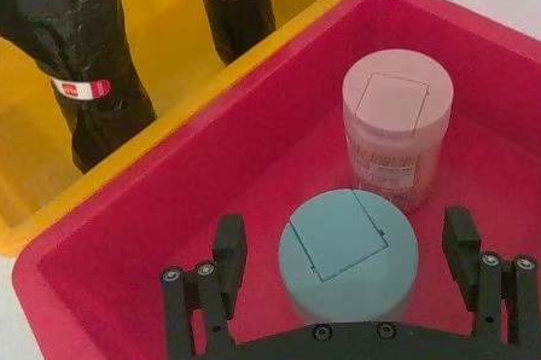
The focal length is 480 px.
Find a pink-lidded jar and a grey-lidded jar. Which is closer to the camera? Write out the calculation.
Pink-lidded jar: pixel (396, 120), depth ≈ 20.1 cm
Grey-lidded jar: pixel (348, 265), depth ≈ 16.1 cm
Depths: 16.1 < 20.1
Closer: grey-lidded jar
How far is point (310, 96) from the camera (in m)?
0.275
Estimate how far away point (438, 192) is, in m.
0.265
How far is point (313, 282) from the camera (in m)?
0.159
